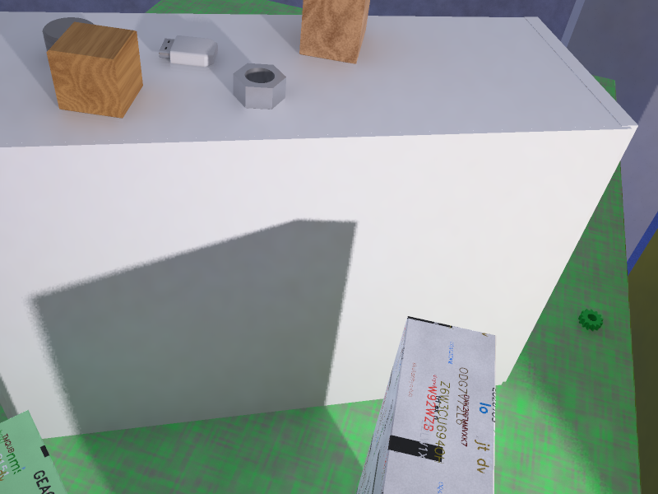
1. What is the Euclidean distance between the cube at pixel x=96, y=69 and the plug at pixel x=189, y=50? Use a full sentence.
The direct distance between the cube at pixel x=96, y=69 and the plug at pixel x=189, y=50 works out to 94 millimeters.
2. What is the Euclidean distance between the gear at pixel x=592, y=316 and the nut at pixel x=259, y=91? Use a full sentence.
The direct distance between the gear at pixel x=592, y=316 and the nut at pixel x=259, y=91 works out to 553 millimeters.
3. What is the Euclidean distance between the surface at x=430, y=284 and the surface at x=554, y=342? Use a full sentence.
The direct distance between the surface at x=430, y=284 and the surface at x=554, y=342 works out to 284 millimeters.
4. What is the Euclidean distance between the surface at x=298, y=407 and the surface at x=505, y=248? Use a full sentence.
The direct distance between the surface at x=298, y=407 and the surface at x=505, y=248 works out to 273 millimeters.
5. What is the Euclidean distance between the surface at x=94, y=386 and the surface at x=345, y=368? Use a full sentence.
The direct distance between the surface at x=94, y=386 and the surface at x=345, y=368 works out to 234 millimeters.
